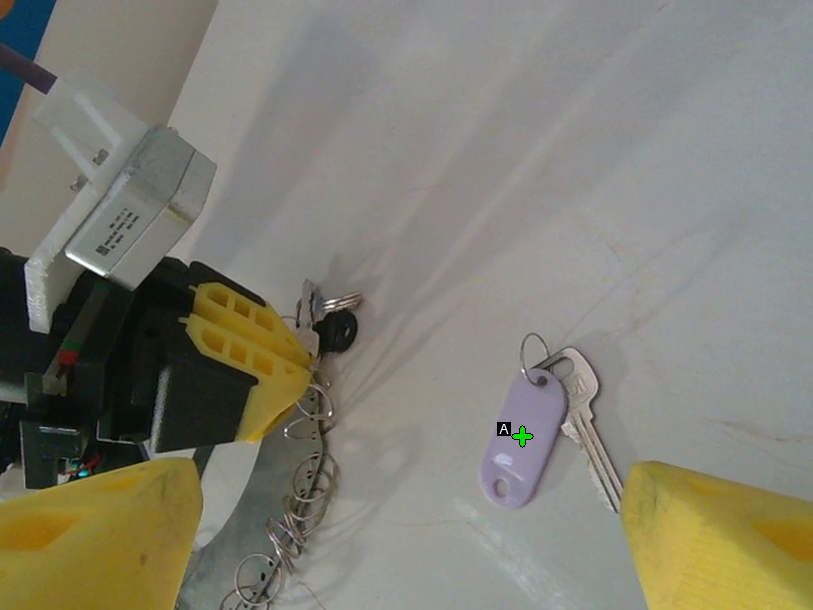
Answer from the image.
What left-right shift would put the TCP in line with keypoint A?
right by 0.038 m
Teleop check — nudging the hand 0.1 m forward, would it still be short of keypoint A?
no
